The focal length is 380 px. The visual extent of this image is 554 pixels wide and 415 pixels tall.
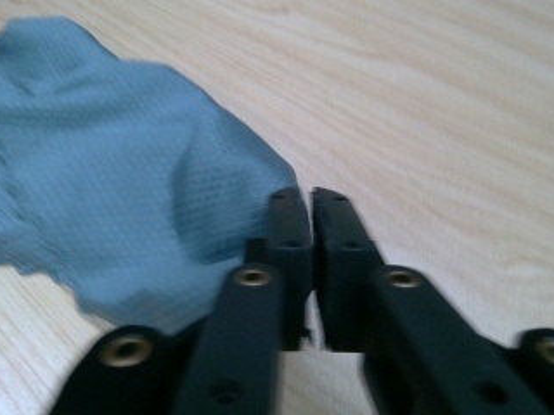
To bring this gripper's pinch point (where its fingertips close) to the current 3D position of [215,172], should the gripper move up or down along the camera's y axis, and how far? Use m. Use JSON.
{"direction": "up", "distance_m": 0.020}

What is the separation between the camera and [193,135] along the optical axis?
132 millimetres

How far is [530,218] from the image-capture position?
6.19 inches

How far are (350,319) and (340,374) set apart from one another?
0.177 feet

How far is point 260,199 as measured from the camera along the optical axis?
0.393 feet

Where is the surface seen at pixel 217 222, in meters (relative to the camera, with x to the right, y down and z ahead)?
(-0.019, 0.005, 0.117)

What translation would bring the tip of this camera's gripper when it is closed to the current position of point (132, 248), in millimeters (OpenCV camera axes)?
(-52, 4, 2)

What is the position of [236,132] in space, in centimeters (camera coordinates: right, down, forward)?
(-1.5, -2.7, 13.5)

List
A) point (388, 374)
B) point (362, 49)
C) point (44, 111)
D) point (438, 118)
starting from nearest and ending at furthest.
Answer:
1. point (388, 374)
2. point (44, 111)
3. point (438, 118)
4. point (362, 49)

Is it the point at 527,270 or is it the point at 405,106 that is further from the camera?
the point at 405,106

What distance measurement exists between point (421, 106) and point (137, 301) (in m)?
0.16

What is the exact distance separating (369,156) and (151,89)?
0.315 feet

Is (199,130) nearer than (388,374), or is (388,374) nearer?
(388,374)

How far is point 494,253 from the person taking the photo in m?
0.15

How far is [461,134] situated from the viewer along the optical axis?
0.586 feet

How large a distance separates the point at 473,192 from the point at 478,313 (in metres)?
0.05

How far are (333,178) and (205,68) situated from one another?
0.09 metres

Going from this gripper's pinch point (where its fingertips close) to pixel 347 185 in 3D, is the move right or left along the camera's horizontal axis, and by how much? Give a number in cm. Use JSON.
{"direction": "right", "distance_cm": 2.2}

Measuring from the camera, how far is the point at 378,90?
19.0 cm

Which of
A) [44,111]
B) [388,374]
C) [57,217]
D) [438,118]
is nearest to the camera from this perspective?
[388,374]

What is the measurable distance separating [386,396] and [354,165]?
0.11 meters

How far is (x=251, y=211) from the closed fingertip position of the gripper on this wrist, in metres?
0.02

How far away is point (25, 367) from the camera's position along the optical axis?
4.63 inches

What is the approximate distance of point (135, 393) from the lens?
5.0 cm

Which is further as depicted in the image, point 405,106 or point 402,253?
point 405,106

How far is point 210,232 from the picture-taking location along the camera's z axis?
0.380ft

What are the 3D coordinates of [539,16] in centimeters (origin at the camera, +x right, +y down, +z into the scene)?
(16.2, -11.9, 23.3)
